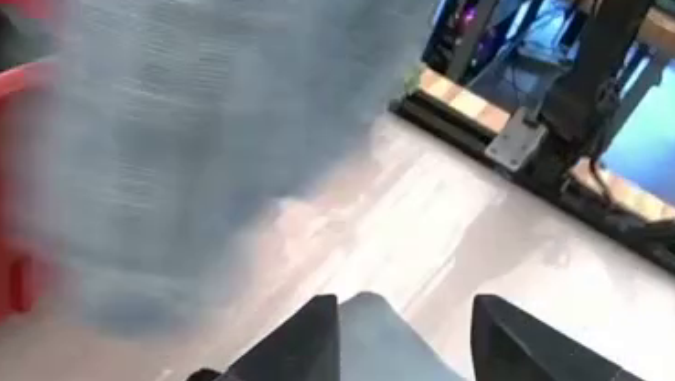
Is it the point at (511, 79) or the point at (566, 81) that's farther from the camera? Reply in plain English.

It's the point at (511, 79).

Of the point at (282, 251) and the point at (560, 151), which lies nearer to the camera? Reply in plain English.

The point at (282, 251) is closer to the camera.

Tell me how much more distant the point at (644, 52) is than the point at (379, 195). Reply in plain English.

Looks like 1.265 meters.

Depth reading at the point at (257, 242)? Reply in plain English.

0.583 meters.

